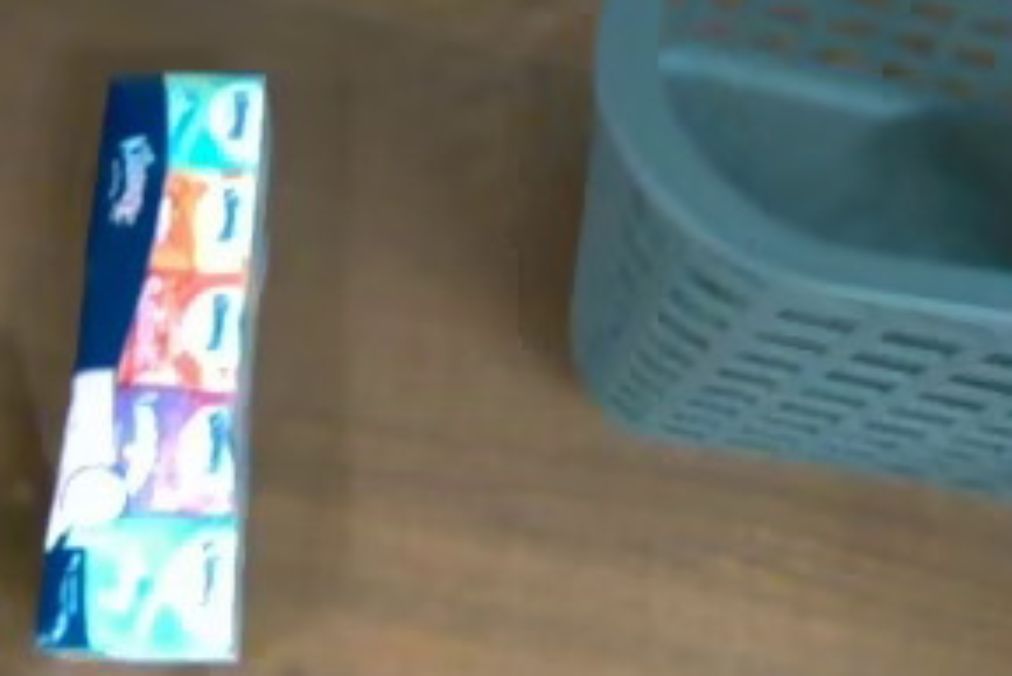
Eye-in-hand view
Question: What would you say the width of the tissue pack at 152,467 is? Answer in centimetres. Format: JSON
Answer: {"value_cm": 7}

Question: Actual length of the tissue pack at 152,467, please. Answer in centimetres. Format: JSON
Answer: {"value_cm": 27}

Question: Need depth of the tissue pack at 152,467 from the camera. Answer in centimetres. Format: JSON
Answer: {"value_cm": 46}

